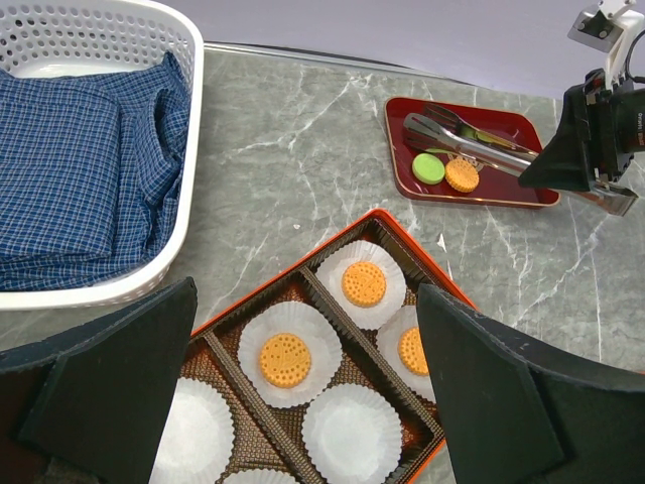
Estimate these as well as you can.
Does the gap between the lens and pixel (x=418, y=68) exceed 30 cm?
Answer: yep
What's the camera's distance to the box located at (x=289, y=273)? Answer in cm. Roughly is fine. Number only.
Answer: 37
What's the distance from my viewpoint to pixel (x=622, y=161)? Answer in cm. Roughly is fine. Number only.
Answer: 36
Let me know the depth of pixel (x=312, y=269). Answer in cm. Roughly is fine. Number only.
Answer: 40
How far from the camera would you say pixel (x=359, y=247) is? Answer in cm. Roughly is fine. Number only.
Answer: 43
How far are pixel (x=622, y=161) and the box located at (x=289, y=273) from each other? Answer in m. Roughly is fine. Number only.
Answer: 0.33
